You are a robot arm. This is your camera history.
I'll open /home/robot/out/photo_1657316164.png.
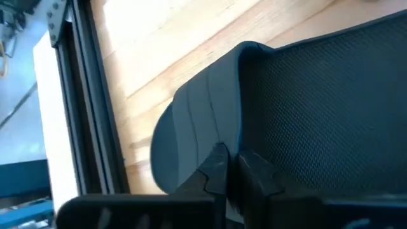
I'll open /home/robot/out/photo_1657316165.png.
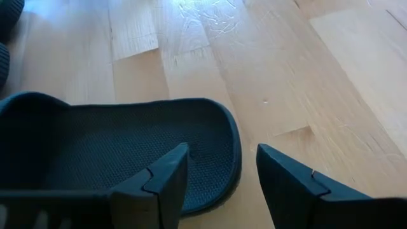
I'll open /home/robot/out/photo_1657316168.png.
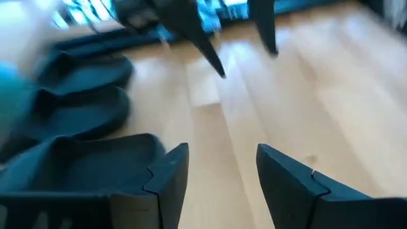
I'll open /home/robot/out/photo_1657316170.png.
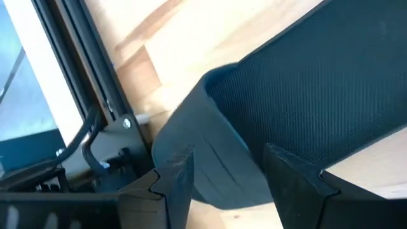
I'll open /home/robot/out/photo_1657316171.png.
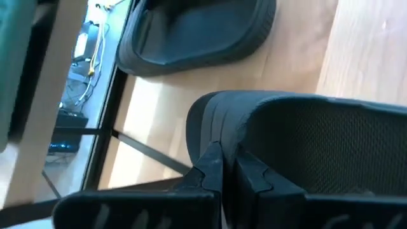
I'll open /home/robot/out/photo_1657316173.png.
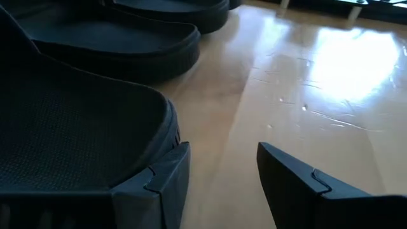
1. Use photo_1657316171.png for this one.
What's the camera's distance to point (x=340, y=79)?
145 mm, roughly.
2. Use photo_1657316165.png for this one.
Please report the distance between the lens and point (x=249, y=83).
It's roughly 167 mm from the lens.
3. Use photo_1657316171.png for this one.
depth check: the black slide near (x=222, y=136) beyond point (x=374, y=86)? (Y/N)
N
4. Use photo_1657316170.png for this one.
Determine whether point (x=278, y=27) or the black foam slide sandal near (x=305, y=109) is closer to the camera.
It looks like the black foam slide sandal near (x=305, y=109) is nearer.
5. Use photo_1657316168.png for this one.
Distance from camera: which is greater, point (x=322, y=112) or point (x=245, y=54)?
Point (x=245, y=54) is more distant.
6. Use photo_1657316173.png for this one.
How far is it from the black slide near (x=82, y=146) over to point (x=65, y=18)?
Around 163 mm, point to point.
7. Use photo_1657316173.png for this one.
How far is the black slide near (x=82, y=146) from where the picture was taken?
Maybe 105 mm.
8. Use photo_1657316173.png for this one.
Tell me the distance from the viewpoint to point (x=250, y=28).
Its depth is about 272 mm.
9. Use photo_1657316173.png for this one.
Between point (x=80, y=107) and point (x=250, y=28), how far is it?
Estimated: 231 mm.
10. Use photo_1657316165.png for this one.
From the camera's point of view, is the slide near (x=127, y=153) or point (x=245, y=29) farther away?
Point (x=245, y=29), by depth.
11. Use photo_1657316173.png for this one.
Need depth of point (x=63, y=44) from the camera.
About 152 mm from the camera.
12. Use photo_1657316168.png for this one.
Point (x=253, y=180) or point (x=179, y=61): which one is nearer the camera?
That's point (x=253, y=180).
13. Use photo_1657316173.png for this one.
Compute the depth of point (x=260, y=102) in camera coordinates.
Point (x=260, y=102) sits about 164 mm away.
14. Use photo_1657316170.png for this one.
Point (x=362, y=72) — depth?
It's about 105 mm away.
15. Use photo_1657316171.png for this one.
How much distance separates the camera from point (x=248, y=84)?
Somewhere near 192 mm.
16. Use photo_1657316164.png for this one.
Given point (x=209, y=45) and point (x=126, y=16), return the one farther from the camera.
point (x=126, y=16)
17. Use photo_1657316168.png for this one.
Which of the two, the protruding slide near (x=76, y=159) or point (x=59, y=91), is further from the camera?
The more distant is point (x=59, y=91).
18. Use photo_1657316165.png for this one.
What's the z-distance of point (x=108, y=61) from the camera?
Approximately 194 mm.
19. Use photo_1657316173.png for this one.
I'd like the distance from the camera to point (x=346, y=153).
134 mm, roughly.
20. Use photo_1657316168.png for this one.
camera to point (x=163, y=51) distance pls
Point (x=163, y=51) sits about 384 mm away.
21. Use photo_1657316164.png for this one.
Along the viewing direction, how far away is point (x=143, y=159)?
Its depth is about 212 mm.
